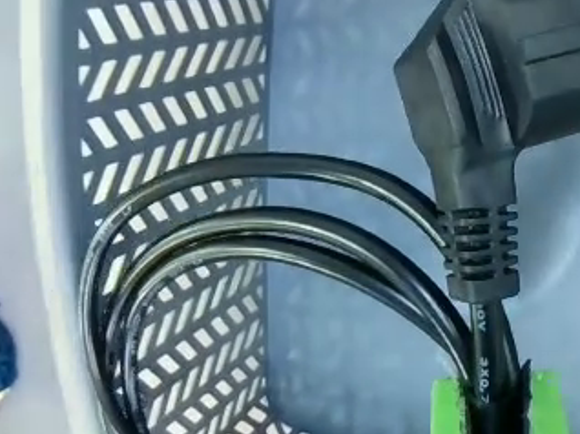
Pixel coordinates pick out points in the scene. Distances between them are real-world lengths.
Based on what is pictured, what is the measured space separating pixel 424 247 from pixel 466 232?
162 mm

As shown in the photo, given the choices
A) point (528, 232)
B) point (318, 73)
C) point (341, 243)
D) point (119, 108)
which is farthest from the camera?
point (318, 73)

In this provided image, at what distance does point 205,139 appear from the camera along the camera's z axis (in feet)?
0.88

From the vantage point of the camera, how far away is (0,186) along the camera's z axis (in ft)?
6.30

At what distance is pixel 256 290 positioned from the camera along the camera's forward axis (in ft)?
1.07

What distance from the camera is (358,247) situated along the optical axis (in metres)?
0.15

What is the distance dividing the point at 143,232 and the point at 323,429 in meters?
0.17

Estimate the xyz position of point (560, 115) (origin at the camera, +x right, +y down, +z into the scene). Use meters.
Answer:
(0.051, -0.020, 0.119)

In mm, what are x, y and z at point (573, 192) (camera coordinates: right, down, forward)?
(112, -11, 248)

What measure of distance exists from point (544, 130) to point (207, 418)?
0.24 metres

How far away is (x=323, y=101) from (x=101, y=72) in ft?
0.36

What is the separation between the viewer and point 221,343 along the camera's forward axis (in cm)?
31.2

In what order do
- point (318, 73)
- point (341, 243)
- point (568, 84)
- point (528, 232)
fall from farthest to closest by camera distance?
point (318, 73)
point (528, 232)
point (341, 243)
point (568, 84)

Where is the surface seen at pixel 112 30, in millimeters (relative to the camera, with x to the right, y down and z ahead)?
(-59, -61, 207)

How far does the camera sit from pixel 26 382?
7.532ft

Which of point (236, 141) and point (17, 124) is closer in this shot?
point (236, 141)

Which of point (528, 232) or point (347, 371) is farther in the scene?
point (347, 371)

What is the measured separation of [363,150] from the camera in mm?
287

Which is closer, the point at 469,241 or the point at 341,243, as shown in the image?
the point at 469,241

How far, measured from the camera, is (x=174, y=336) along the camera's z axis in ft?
0.92

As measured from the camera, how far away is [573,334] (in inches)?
10.46

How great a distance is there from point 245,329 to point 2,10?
1672mm

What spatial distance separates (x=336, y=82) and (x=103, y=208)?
0.12m
